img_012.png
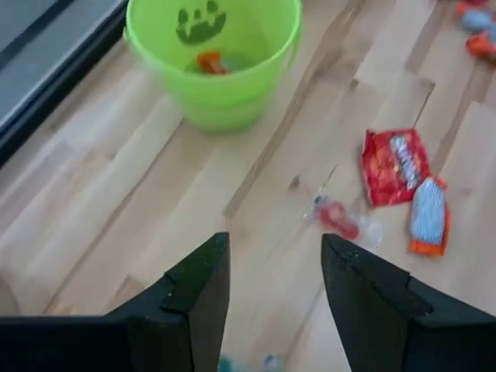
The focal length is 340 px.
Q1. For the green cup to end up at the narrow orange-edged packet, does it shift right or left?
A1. right

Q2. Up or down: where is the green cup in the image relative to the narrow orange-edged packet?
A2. up

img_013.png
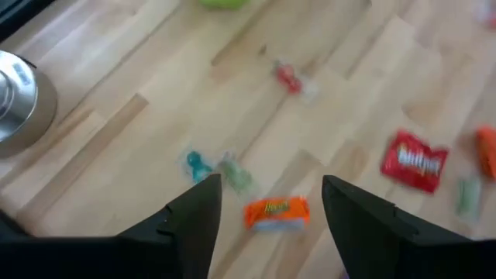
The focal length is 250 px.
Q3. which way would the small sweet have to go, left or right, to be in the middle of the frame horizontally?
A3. left

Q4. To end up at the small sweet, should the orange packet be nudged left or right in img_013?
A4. right

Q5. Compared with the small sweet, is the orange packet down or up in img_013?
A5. down

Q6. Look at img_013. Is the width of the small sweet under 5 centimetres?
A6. Nope.

